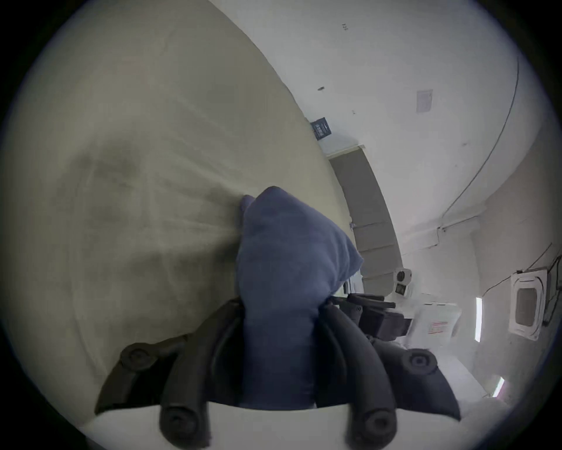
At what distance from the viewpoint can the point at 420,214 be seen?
2342mm

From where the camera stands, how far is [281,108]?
1.282 feet

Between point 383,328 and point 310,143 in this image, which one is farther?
point 310,143

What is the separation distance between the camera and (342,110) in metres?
0.915

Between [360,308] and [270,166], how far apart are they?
0.725ft

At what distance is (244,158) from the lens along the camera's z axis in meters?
0.165

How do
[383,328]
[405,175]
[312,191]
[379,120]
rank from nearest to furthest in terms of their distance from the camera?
1. [383,328]
2. [312,191]
3. [379,120]
4. [405,175]

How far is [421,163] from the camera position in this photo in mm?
1373

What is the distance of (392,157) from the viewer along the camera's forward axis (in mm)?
1344

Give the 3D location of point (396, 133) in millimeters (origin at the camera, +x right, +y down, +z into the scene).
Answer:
(989, -795, 1054)

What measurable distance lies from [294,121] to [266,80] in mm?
168

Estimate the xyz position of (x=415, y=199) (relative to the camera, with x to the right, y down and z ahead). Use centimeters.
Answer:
(224.8, -43.4, 218.3)

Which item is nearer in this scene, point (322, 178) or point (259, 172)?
point (259, 172)

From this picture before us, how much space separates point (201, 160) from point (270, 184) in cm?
10.6

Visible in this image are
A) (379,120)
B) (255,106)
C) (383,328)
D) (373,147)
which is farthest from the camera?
(373,147)

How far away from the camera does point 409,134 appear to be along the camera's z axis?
1.045 meters

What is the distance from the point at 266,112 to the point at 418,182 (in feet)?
7.971

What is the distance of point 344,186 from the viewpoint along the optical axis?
112.3cm

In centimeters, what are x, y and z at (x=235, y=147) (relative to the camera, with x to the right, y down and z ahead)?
(-4.7, -8.0, 15.4)

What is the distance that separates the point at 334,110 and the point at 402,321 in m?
1.209

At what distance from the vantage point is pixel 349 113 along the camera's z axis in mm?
936

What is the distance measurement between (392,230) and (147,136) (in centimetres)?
113.7

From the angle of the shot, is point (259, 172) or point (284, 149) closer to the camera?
point (259, 172)
